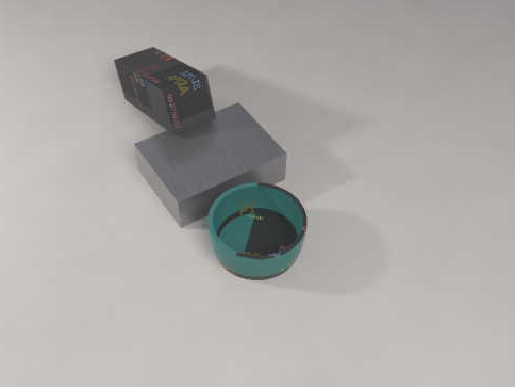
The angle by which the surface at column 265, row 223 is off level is 0 degrees.
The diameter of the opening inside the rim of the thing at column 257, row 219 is 8.0 cm.
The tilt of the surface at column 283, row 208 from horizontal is 84 degrees.
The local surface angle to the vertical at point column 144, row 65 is 71 degrees.
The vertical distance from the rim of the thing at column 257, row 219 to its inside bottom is 3.5 cm.
